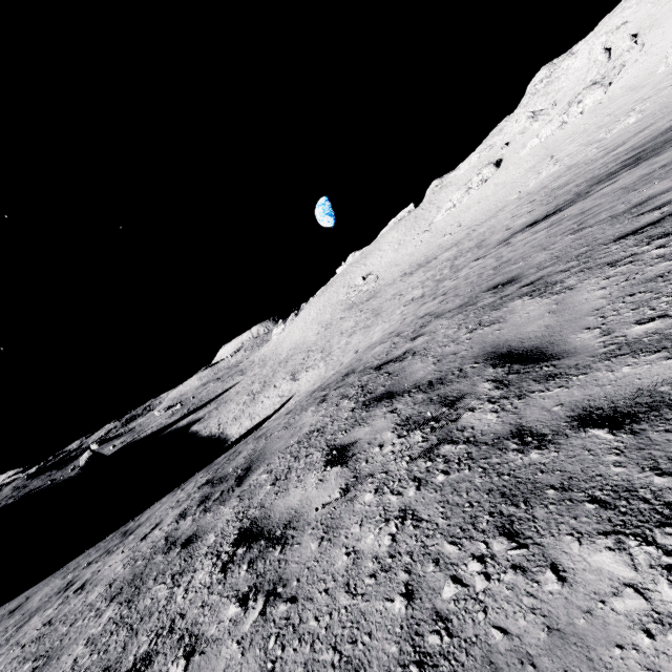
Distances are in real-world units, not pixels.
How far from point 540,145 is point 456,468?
58.7 metres

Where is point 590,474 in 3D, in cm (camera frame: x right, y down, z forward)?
(111, 60, 147)

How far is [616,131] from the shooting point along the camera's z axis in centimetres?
3109

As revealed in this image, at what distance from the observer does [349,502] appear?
240 cm

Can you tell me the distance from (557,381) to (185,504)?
5.77 m

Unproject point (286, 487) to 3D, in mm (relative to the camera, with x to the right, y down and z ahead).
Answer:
(-511, 1555, 3443)

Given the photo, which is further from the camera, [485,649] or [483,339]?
[483,339]

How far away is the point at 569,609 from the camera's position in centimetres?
106

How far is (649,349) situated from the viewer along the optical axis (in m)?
2.05

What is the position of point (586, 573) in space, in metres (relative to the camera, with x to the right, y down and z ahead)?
(0.83, 0.79, 1.12)

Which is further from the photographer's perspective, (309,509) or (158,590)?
(158,590)

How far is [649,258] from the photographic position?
3291mm

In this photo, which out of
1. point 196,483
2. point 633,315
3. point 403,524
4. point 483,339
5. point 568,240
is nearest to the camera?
point 403,524

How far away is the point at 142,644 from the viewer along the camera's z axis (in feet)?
7.68

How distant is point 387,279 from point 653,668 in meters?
59.0

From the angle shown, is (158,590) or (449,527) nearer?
(449,527)

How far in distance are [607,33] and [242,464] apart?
71.7 m

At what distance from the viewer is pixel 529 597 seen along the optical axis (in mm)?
1151

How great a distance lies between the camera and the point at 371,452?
2971mm

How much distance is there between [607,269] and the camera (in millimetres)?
3719

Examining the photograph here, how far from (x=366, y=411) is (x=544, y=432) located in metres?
2.44

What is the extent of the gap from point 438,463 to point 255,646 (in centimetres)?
139

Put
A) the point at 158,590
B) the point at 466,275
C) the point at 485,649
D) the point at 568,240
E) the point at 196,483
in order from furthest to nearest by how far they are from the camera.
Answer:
1. the point at 466,275
2. the point at 196,483
3. the point at 568,240
4. the point at 158,590
5. the point at 485,649
